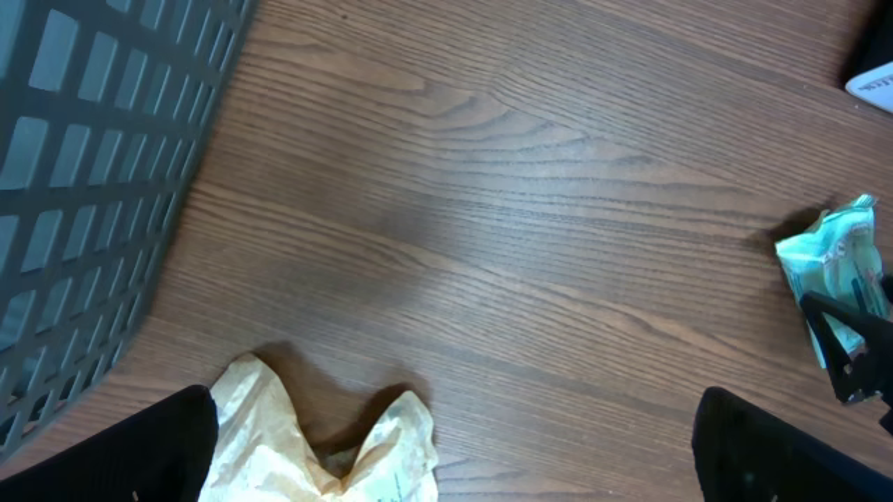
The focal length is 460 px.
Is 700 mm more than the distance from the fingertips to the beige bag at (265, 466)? yep
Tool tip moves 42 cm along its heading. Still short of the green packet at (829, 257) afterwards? nope
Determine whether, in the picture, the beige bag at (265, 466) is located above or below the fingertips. The beige bag at (265, 466) appears below the fingertips in the picture.
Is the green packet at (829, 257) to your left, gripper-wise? nope
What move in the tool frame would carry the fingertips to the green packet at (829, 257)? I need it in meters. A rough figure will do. The gripper should go 0.29 m to the right, 0.08 m down and 0.24 m forward.
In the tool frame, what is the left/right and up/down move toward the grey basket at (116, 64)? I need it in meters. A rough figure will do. In the end effector's frame, pointing the fingers straight at the grey basket at (116, 64) calls for a shift of 0.14 m to the left and 0.06 m up.
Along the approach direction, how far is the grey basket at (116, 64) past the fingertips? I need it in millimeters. The grey basket at (116, 64) is 127 mm ahead.
